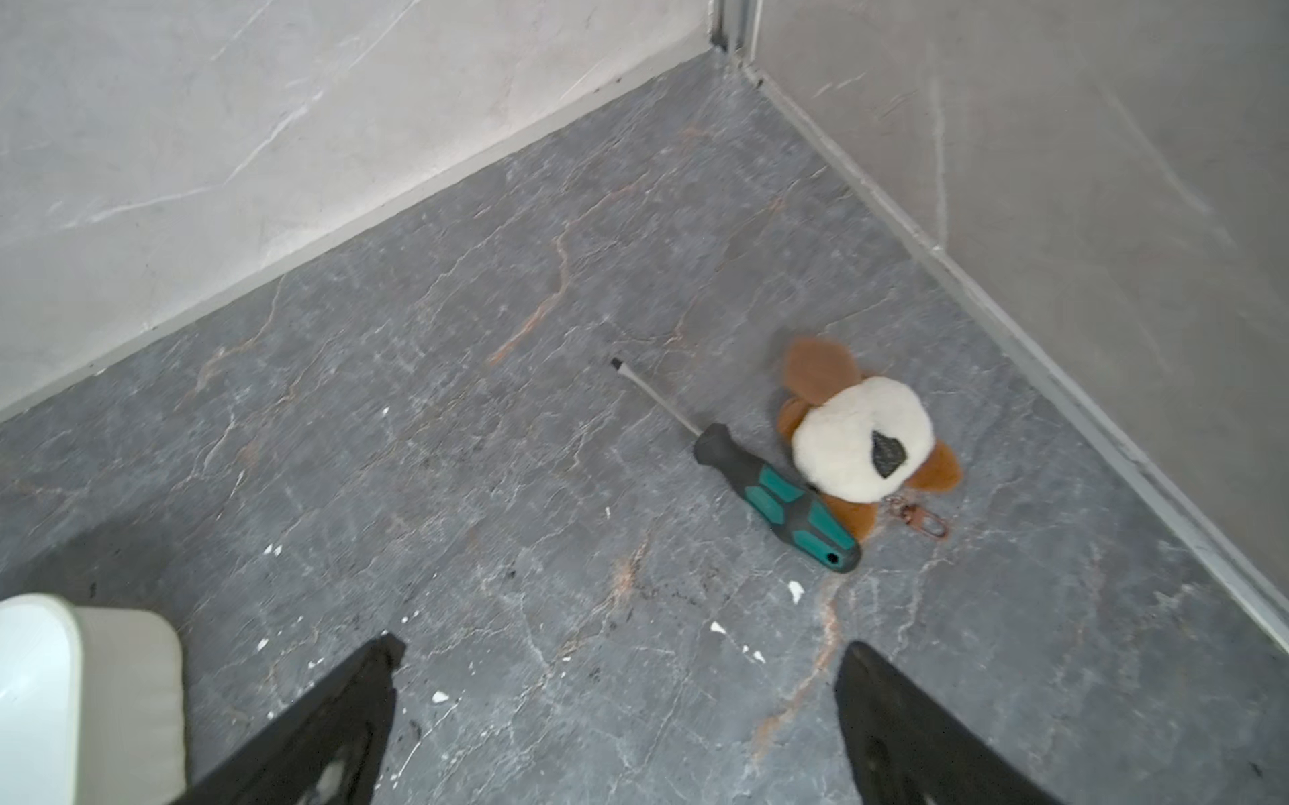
- straight-line distance the metal clasp located at (924, 518) to the small plush located at (861, 440): 6.5 centimetres
- required jaw opening for the small plush: 7.5 centimetres
